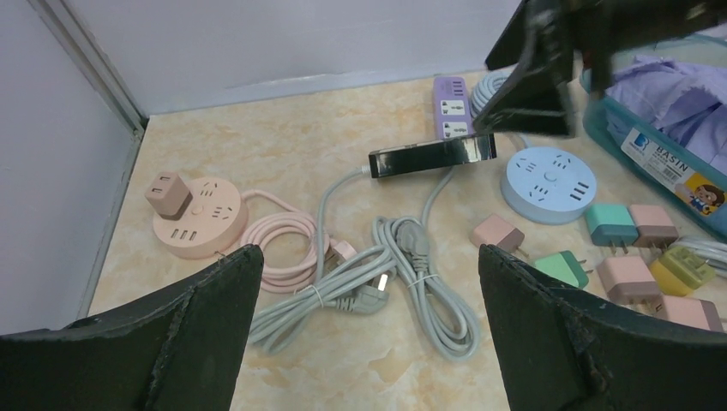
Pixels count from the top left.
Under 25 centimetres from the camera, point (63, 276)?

no

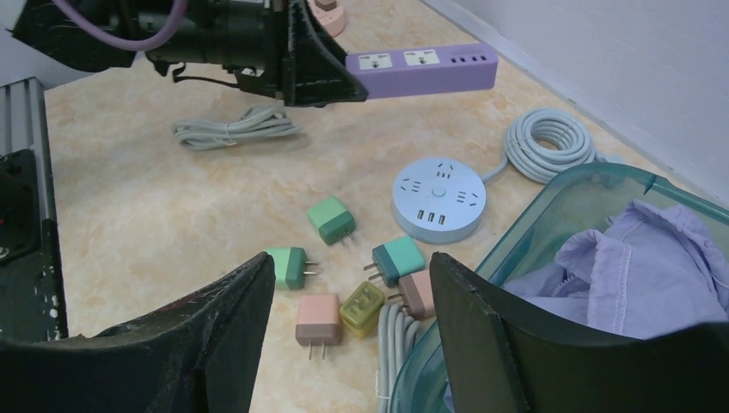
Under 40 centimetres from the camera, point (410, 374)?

yes

